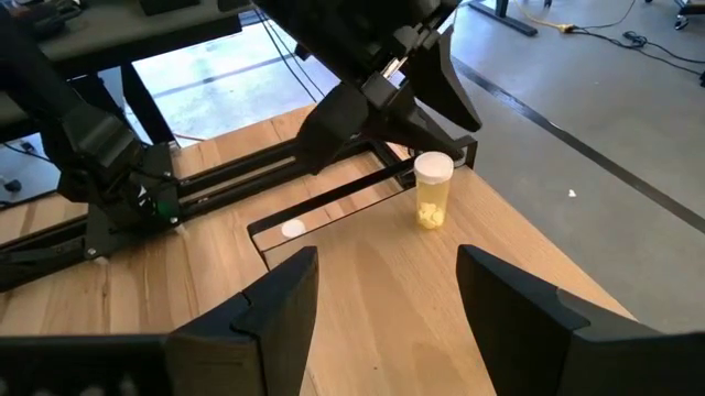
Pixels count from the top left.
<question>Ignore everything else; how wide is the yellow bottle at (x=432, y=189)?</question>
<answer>2.2 cm</answer>
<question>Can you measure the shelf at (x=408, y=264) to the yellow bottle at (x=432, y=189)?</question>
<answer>6.0 cm</answer>
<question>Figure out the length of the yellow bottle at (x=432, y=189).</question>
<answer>6.1 cm</answer>
